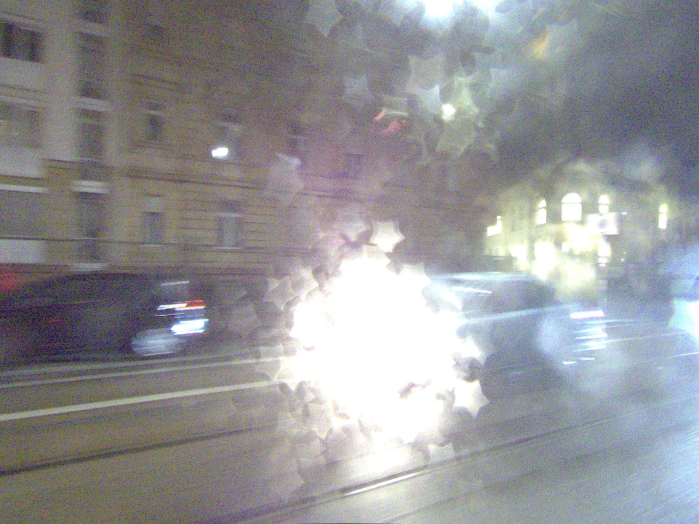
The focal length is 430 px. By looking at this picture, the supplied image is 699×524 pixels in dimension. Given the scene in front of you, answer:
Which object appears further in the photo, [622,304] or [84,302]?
[622,304]

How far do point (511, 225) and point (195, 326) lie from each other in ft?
123

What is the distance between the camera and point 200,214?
17926 mm

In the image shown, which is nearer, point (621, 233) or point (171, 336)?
point (171, 336)

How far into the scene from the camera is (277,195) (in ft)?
64.8

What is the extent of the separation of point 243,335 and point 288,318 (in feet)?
4.74

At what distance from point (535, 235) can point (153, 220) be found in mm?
29130

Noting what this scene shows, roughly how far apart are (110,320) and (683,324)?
13.4m

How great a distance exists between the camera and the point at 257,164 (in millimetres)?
19250

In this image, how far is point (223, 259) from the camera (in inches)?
729

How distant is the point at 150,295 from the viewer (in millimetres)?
7379

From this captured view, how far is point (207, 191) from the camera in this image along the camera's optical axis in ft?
59.2

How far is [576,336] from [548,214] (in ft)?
29.7

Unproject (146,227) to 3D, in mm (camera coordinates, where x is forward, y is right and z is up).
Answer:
(17613, -8283, 1343)

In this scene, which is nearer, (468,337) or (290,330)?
(468,337)

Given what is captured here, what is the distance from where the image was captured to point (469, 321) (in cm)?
515

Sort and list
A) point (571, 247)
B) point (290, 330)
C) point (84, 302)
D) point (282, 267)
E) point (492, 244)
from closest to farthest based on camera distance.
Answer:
1. point (84, 302)
2. point (290, 330)
3. point (282, 267)
4. point (571, 247)
5. point (492, 244)

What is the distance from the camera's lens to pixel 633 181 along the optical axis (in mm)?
33872

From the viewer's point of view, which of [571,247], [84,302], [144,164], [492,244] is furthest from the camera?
[492,244]

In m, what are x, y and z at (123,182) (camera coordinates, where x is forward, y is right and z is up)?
(16.68, -8.72, 2.96)

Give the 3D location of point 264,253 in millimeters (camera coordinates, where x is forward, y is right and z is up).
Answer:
(19258, -3810, 340)

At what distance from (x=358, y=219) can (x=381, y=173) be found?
2.67 m

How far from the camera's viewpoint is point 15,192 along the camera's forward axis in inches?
594
